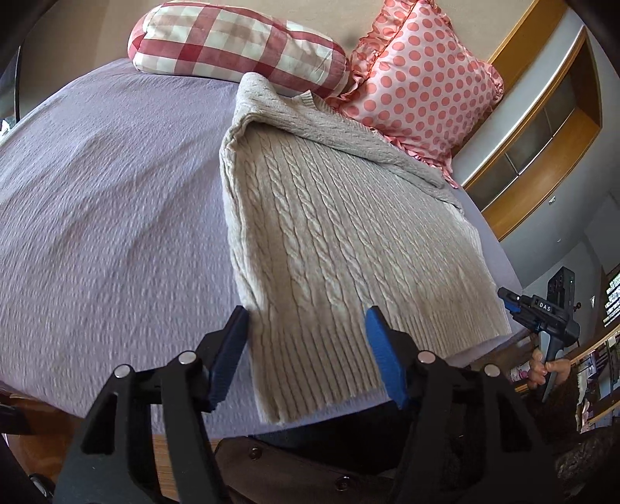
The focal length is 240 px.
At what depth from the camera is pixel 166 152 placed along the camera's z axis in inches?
6.64

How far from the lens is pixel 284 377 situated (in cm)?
11.3

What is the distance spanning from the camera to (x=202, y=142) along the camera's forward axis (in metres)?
0.20

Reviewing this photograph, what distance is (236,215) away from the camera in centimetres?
14.8

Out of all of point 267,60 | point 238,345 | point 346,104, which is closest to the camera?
point 238,345

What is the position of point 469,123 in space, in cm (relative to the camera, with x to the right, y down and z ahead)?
(49.8, -40.6, 52.5)

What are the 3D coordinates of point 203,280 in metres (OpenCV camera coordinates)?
(-0.061, 0.014, 0.129)

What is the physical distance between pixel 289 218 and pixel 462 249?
0.30m

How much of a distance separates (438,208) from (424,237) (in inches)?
6.36

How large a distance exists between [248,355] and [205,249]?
0.07 meters

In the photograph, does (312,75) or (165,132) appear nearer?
(165,132)

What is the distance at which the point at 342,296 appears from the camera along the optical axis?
0.528 ft

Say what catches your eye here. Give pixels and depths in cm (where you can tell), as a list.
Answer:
- bed (97, 185)
- pink polka-dot pillow (422, 78): 39.5 cm
- grey cable-knit sweater (341, 232)
- red checked bolster (240, 43)

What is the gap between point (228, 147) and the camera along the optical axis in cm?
19.0

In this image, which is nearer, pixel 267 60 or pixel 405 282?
pixel 405 282

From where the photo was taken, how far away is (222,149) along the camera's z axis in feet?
0.61

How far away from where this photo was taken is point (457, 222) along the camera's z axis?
1.302 ft

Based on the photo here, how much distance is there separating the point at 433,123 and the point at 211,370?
0.69 meters
